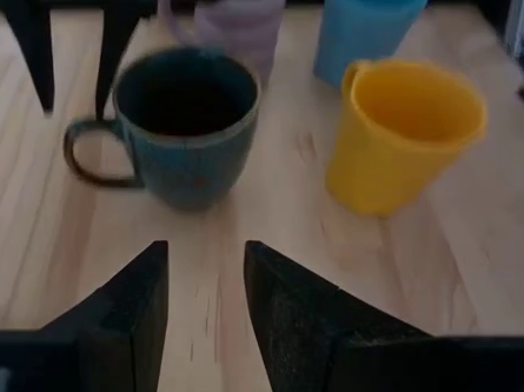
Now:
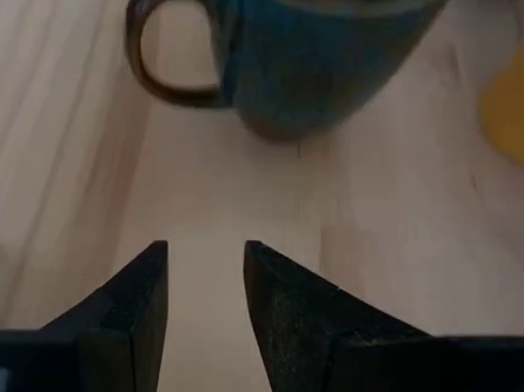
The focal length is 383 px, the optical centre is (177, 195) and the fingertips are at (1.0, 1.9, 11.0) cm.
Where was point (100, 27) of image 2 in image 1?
[58, 140]
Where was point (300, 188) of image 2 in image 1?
[204, 244]
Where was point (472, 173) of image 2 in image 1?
[322, 221]
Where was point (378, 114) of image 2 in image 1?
[256, 182]
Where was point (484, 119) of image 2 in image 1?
[328, 184]
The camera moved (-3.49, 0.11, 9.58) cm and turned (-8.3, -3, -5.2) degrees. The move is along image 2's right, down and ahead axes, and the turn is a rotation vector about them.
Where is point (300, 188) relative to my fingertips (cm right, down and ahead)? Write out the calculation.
Match in image 1: (204, 244)
Lens distortion: small
Without the rotation = (204, 244) rotated by (8.3, 3, 5.2) degrees = (222, 192)
Parallax in x = 222 − 300 = -78 px
Pixels from centre = 222 − 177 = 45 px
Depth = (focal length × move right − pixels from centre × move ahead) / parallax = (383 × (-3.49) − 45 × 9.58) / (-78) = (-1336.67 − 431.1) / (-78) = -1767.77 / (-78) = 22.7 cm
Right of the camera = (x − centre x) × depth / focal length = (300 − 177) × 22.7 / 383 = 7.3 cm
Down from the camera = (y − centre y) × depth / focal length = (188 − 195) × 22.7 / 383 = -0.4 cm
From the fingertips = (right, down, depth) − fingertips = (7.3, -0.4, 22.7) − (1.0, 1.9, 11.0) = (6.3, -2.3, 11.7) cm
Would the fingertips close on that exact spot? no
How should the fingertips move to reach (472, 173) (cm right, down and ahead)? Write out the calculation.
Match in image 1: (322, 221)
Lens distortion: small
Without the rotation = (322, 221) rotated by (8.3, 3, 5.2) degrees = (345, 180)
Parallax in x = 345 − 472 = -127 px
Pixels from centre = 345 − 177 = 168 px
Depth = (focal length × move right − pixels from centre × move ahead) / parallax = (383 × (-3.49) − 168 × 9.58) / (-127) = (-1336.67 − 1609.44) / (-127) = -2946.11 / (-127) = 23.2 cm
Right of the camera ≈ 18.1 cm
Down from the camera ≈ -1.3 cm
From the fingertips = (right, down, depth) − fingertips = (18.1, -1.3, 23.2) − (1.0, 1.9, 11.0) = (17.1, -3.2, 12.2) cm
Would the fingertips close on that exact spot? no
